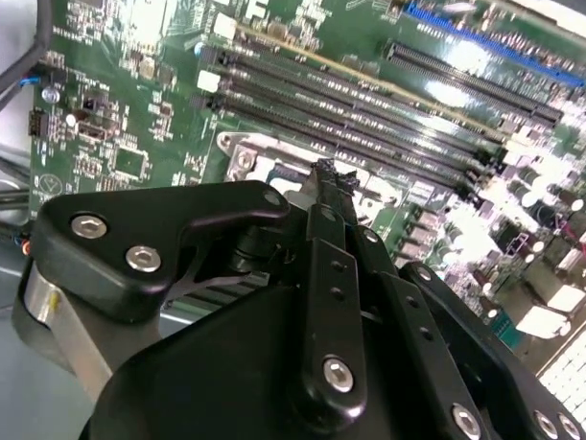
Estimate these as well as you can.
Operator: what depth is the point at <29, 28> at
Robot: 7.2 in
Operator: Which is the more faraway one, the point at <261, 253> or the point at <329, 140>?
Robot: The point at <329, 140>
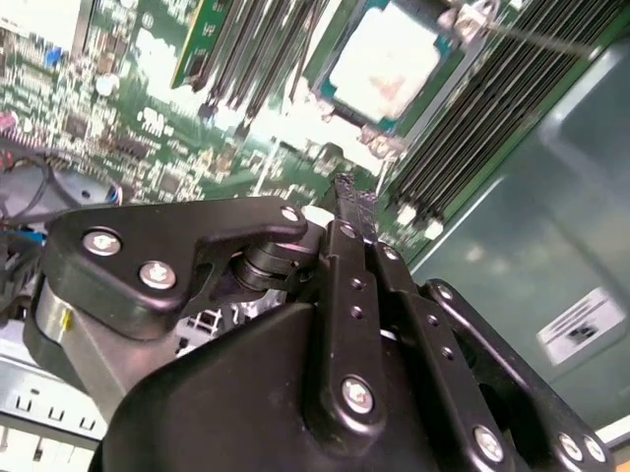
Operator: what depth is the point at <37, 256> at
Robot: 8.1 in
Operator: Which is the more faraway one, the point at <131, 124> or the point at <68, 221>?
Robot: The point at <131, 124>
